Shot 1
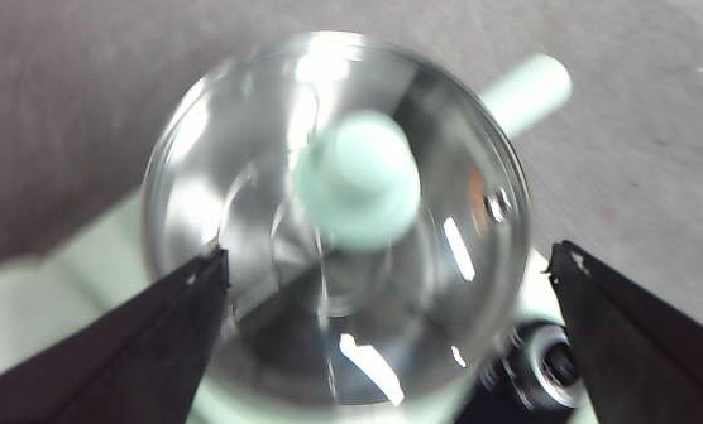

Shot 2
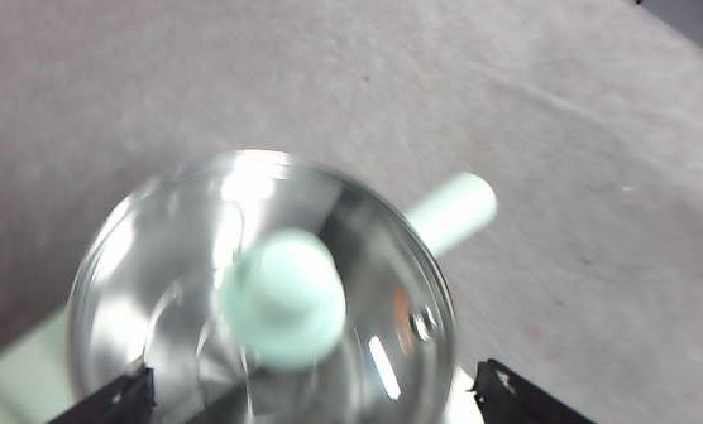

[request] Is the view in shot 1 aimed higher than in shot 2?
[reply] no
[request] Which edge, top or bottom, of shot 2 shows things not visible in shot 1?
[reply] top
